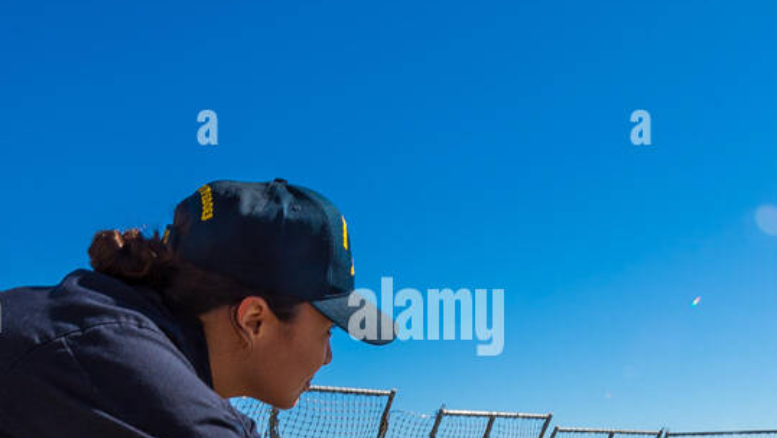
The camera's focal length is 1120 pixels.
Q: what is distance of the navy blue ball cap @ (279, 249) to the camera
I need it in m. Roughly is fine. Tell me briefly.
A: The range from the camera to the navy blue ball cap @ (279, 249) is 1.2 meters.
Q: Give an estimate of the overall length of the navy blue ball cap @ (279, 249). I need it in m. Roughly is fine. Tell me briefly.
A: The object referred to as the navy blue ball cap @ (279, 249) is roughly 0.3 meters long.
